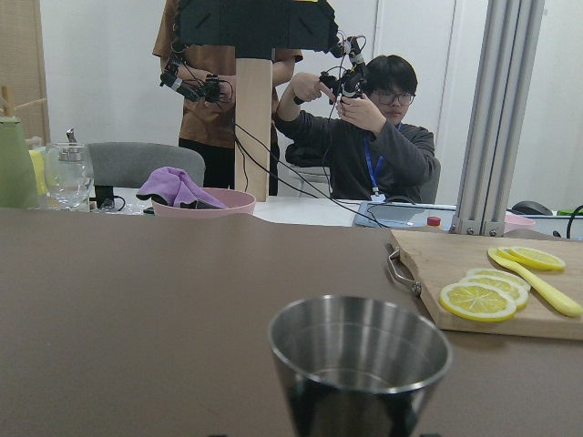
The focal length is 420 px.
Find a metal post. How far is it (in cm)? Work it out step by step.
Position in the image: (513, 20)
Edges: (472, 112), (522, 120)
Apparent size = √((522 − 472)² + (120 − 112)²) = 51 px
Physical size ≈ 6.7 cm
Depth = focal length × physical size / apparent size = 420 × 6.7 / 51 = 55.2 cm
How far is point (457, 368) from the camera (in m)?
0.302
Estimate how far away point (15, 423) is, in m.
0.230
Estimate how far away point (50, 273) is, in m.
0.425
